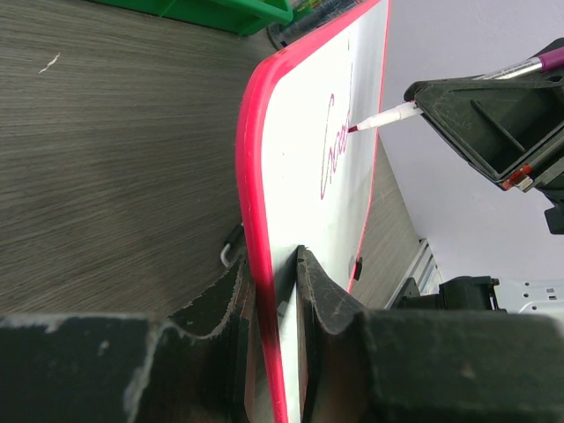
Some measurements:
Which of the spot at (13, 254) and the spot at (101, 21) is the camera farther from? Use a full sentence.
Out of the spot at (13, 254) and the spot at (101, 21), the one further from the camera is the spot at (101, 21).
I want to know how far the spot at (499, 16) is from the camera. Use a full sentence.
Along the camera's viewing axis, the spot at (499, 16) is 65.5 cm out.
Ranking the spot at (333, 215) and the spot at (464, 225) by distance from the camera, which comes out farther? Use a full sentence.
Measured from the camera, the farther of the spot at (333, 215) and the spot at (464, 225) is the spot at (464, 225).
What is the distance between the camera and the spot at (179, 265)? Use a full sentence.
The spot at (179, 265) lies at roughly 27.5 cm from the camera.
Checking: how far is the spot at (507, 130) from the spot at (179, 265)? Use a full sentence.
In the real scene, the spot at (507, 130) and the spot at (179, 265) are separated by 25.4 cm, point to point.
